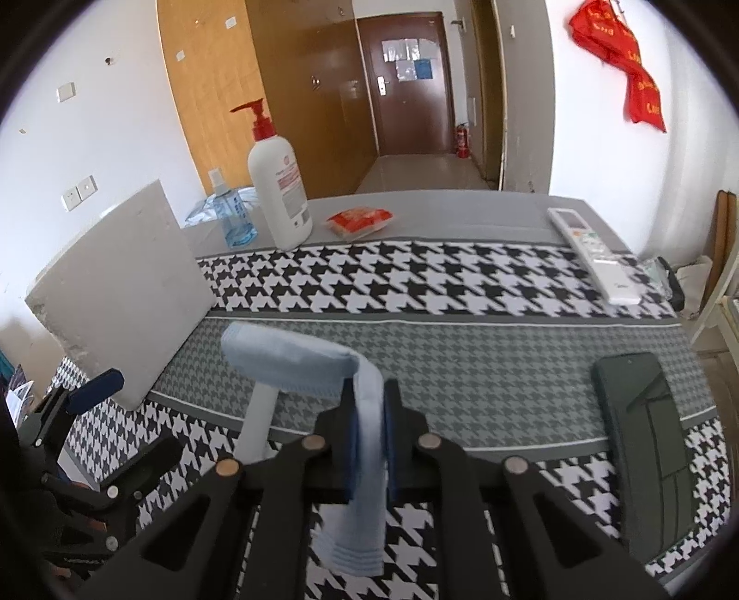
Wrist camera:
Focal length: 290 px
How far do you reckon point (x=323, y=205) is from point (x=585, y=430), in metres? 0.464 m
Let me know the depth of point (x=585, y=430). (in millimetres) 138 mm
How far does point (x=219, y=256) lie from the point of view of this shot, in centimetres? 38.8 cm
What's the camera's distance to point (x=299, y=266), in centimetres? 32.2 cm
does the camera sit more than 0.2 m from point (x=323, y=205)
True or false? true
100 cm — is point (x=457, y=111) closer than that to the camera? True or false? false
